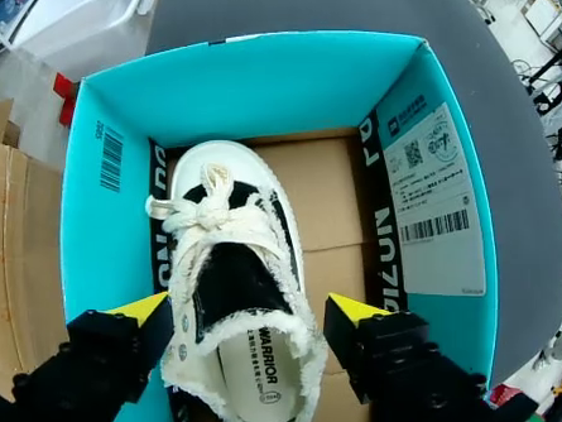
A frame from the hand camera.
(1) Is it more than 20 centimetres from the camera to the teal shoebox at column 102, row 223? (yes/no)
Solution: no
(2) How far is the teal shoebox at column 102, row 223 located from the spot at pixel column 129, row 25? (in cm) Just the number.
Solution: 71.2
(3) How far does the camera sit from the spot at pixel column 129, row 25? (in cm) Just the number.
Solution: 51.4
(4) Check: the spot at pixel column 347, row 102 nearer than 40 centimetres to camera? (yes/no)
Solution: yes
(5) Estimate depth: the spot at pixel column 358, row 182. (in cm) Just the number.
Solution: 26.3
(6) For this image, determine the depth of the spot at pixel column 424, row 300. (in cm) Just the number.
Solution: 17.5
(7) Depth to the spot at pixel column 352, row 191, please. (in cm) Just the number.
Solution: 26.1
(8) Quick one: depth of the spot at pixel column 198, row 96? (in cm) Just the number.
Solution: 16.2
